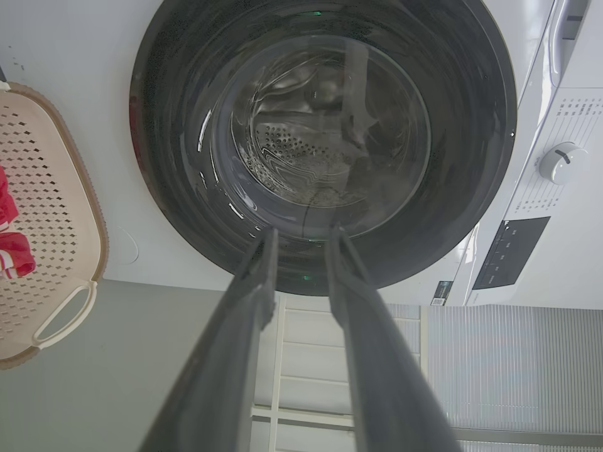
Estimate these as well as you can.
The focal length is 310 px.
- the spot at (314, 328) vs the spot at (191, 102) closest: spot at (191, 102)
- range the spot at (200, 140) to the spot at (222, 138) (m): 0.040
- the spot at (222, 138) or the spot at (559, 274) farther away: spot at (559, 274)
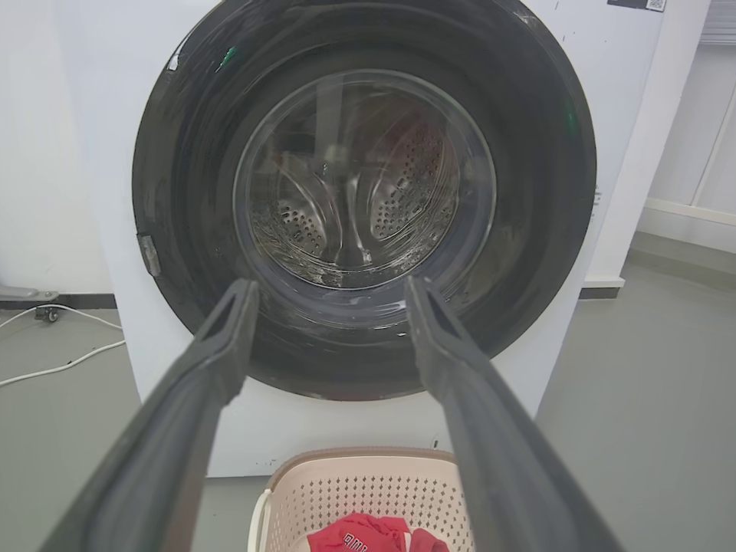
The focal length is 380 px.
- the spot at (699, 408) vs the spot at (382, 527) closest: spot at (382, 527)
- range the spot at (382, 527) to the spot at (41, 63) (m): 1.168
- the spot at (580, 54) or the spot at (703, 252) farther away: spot at (703, 252)
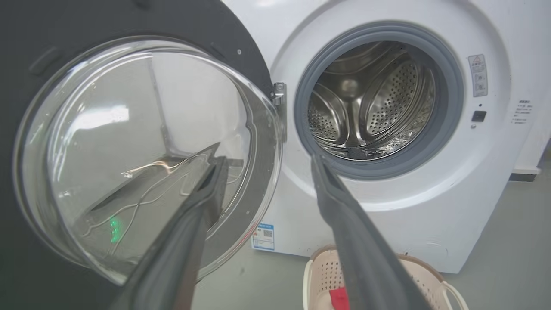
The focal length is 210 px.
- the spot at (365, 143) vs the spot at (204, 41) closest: spot at (204, 41)
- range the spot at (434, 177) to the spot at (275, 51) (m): 0.455
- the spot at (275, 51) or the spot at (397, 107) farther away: spot at (397, 107)
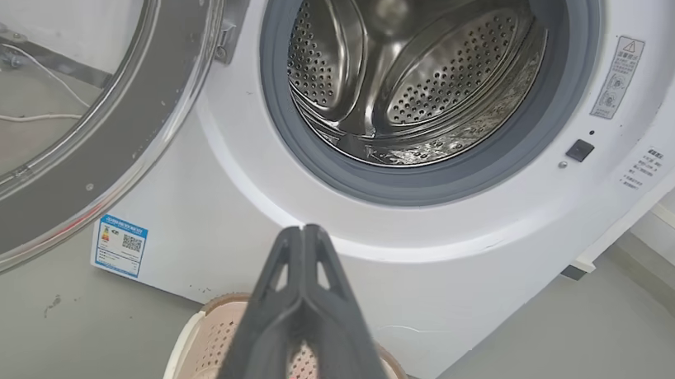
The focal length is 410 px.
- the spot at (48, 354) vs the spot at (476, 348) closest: spot at (48, 354)
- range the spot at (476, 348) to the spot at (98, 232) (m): 0.761
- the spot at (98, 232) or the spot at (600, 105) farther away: spot at (98, 232)
